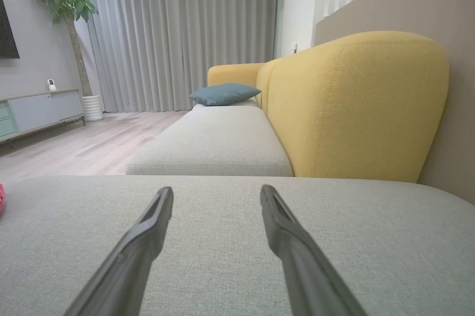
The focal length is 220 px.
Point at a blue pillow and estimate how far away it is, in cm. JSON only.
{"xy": [222, 95], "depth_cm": 168.4}
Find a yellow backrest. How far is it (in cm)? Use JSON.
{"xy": [359, 89], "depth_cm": 48.7}
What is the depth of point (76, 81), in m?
3.18
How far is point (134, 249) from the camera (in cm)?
7.4
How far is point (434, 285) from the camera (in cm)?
22.3
